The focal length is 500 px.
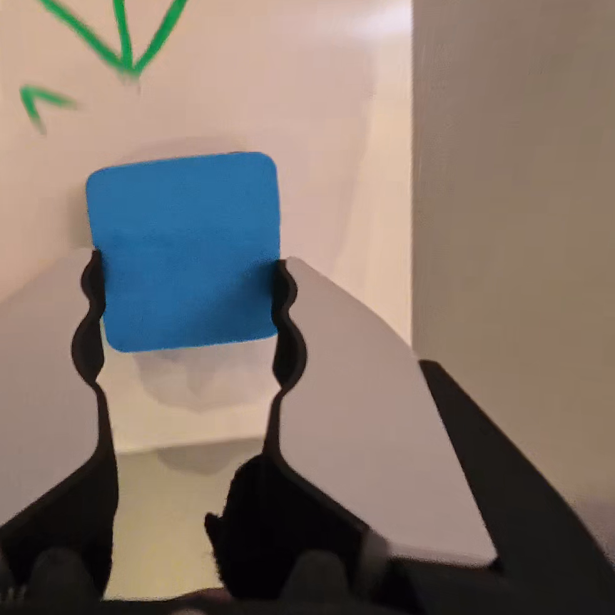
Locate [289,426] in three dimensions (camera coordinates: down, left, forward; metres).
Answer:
(0.018, 0.004, 0.080)

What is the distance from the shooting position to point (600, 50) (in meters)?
0.167

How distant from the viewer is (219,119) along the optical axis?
0.143 meters

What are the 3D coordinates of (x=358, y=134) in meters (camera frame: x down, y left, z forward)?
(-0.051, -0.012, 0.155)

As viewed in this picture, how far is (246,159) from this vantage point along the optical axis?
4.98 inches

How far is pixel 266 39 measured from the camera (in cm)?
14.0

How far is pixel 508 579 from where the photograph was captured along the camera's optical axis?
6.8 cm

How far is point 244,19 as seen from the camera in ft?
0.449

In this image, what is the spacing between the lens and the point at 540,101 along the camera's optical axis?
16.7 cm

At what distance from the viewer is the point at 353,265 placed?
16.7 cm

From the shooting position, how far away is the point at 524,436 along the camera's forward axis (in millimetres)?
203
